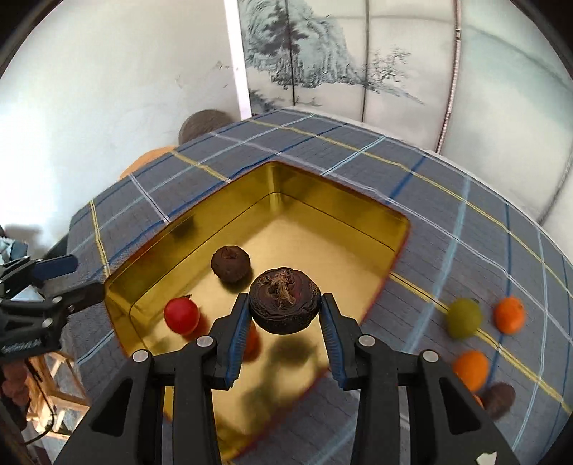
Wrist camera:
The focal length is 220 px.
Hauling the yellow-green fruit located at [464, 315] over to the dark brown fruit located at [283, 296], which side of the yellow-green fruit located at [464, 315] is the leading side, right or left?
Left.
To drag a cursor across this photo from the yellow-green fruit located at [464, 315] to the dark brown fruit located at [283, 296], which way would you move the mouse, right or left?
Left.
